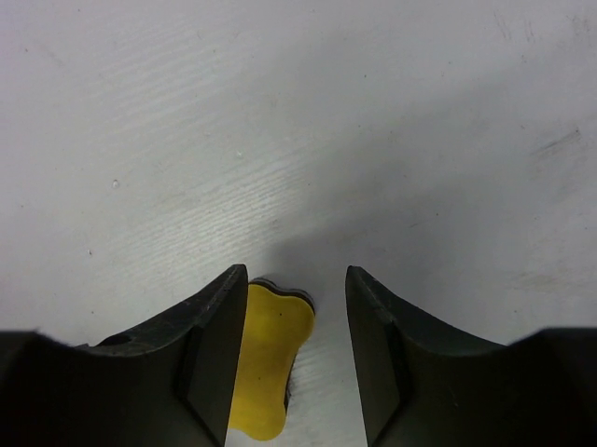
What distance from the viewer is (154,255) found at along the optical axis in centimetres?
18.6

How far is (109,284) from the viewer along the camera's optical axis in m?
0.189

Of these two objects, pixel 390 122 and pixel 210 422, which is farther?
pixel 390 122

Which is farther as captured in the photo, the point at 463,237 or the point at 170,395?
the point at 463,237

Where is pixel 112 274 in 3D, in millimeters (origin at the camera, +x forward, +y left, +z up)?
(188, 95, -27)

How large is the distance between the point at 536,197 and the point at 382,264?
79 millimetres

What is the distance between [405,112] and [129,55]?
0.138 metres

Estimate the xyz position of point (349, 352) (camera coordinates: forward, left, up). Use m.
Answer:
(0.183, -0.026, -0.065)

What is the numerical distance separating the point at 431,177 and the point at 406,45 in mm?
63

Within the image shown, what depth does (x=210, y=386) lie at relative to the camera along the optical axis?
9.1 cm

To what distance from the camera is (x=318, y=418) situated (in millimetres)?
186

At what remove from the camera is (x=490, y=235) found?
0.572ft

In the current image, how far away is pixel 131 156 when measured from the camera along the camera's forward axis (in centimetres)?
18.4

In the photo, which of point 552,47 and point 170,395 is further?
point 552,47

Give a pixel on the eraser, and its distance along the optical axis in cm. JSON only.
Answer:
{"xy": [270, 358], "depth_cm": 16.6}

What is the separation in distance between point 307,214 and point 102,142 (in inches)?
4.33

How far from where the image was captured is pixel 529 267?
0.174 metres

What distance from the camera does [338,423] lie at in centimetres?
18.5
